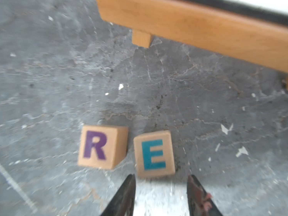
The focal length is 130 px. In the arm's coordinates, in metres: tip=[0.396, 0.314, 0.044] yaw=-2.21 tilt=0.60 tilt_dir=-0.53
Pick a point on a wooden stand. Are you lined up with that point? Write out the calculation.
Wooden stand: pixel (204, 26)
Where the gripper would land if lowered vertically: (164, 179)
Gap right in the picture ≈ 0.025 m
Gap up in the picture ≈ 0.092 m
Picture right, in the arm's axes = (cos(yaw), sin(yaw)) = (cos(-2.21), sin(-2.21)) = (-0.597, -0.803)
Picture up, in the arm's axes = (-sin(yaw), cos(yaw)) = (0.803, -0.597)
Move = gap right · picture right + gap up · picture up = 0.025 · (-0.597, -0.803) + 0.092 · (0.803, -0.597) = (0.059, -0.075) m
Target = tip + move = (0.396, 0.314) + (0.059, -0.075) = (0.455, 0.239) m
Distance to move = √(0.059² + (-0.075)²) = 0.095 m
Lined up (within 0.02 m)? 0.095 ≥ 0.02, so no
